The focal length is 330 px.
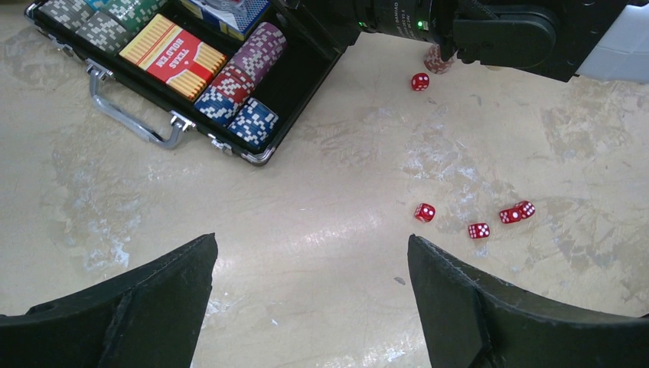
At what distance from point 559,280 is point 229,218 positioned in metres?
0.413

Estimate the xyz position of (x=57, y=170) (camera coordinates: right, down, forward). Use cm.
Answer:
(-28.8, -1.7, 34.4)

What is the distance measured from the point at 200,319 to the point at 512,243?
1.317ft

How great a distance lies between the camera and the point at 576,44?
0.180 m

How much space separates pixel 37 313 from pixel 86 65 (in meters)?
0.412

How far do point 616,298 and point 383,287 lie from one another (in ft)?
1.028

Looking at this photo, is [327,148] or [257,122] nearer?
[257,122]

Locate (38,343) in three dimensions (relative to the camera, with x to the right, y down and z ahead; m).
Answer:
(-0.050, 0.027, 0.056)

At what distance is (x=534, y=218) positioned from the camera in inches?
16.77

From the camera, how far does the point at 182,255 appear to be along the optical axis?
0.112 meters

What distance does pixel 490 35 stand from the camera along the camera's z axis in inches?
7.38

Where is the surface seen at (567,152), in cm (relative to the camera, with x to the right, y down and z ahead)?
(33.6, -4.9, 46.0)

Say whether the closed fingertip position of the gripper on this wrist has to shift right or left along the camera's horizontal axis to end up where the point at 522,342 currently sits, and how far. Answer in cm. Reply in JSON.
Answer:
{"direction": "right", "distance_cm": 4.5}

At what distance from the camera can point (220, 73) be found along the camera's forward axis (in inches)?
13.99

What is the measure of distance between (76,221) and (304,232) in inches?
9.35

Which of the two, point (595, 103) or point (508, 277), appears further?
point (595, 103)

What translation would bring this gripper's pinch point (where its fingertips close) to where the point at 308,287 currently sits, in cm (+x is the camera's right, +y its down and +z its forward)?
(-1.6, 8.5, 21.1)

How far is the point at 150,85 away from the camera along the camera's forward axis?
34.1 centimetres

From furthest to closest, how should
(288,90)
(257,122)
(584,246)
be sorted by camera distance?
1. (584,246)
2. (288,90)
3. (257,122)

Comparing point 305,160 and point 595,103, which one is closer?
point 305,160

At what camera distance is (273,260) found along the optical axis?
14.18 inches

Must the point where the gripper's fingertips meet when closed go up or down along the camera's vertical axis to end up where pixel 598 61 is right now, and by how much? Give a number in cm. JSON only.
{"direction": "up", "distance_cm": 9.5}

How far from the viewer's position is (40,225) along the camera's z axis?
0.330 m

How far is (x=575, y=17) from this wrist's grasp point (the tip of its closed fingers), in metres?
0.178

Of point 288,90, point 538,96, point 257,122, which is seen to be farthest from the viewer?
point 538,96

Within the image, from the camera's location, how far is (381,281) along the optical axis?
14.74 inches

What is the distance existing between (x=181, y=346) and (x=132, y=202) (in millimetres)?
291
